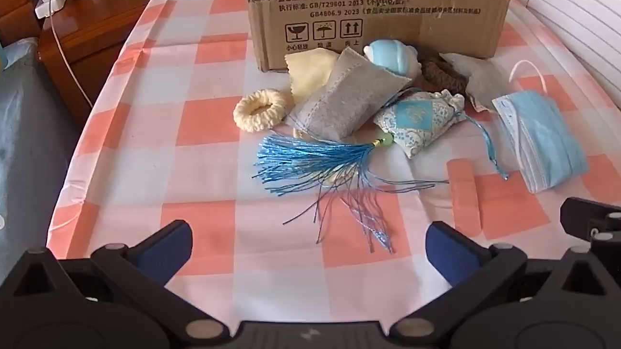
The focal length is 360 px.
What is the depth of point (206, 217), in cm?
23.6
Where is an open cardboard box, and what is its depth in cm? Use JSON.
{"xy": [376, 27], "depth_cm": 31.0}
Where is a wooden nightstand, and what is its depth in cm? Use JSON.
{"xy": [98, 8], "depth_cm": 60.9}
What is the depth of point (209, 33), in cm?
39.6
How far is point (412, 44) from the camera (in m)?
0.326
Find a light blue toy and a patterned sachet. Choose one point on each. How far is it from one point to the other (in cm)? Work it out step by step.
Light blue toy: pixel (392, 56), depth ≈ 28.7 cm
Patterned sachet: pixel (418, 119), depth ≈ 26.2 cm
Difference across the image ≈ 5.5 cm
Depth difference = 28.7 − 26.2 = 2.5 cm
Total distance = √(difference across the image² + depth difference²) = √(5.5² + 2.5²) = 6.0 cm
